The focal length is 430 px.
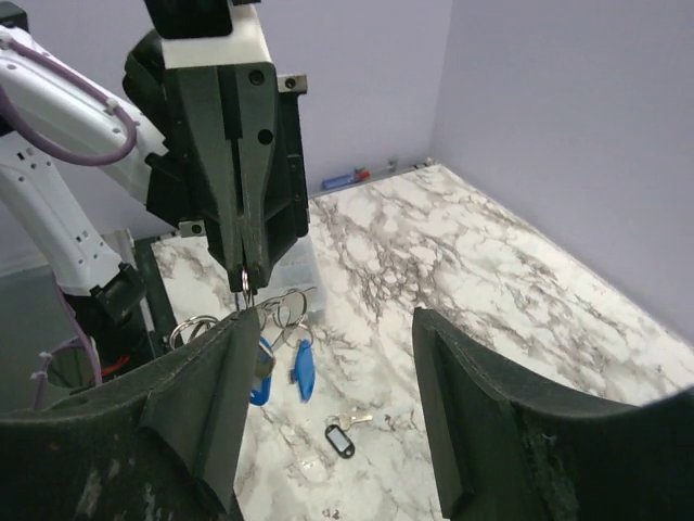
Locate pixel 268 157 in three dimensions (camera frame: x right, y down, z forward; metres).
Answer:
(-0.042, -0.054, 0.216)

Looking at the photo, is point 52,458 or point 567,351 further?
point 567,351

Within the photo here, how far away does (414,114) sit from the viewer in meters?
1.03

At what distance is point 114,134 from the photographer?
349 millimetres

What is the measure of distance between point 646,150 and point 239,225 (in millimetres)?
715

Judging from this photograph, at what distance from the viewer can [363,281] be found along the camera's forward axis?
75.7 centimetres

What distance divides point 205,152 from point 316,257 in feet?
1.93

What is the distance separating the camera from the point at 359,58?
87.0cm

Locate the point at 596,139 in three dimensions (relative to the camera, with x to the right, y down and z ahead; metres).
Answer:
(0.426, -0.214, 0.727)

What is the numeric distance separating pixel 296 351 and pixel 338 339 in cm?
6.8

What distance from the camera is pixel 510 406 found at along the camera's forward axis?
0.210 feet

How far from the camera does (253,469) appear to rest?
1.684 feet

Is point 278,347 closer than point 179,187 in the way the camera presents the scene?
No

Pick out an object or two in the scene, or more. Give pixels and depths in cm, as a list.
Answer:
- loose key (355, 419): 56.5 cm

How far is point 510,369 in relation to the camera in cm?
8.9

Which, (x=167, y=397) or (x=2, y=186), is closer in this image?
(x=167, y=397)

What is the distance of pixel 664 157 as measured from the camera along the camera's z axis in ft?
2.11

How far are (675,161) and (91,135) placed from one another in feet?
2.50
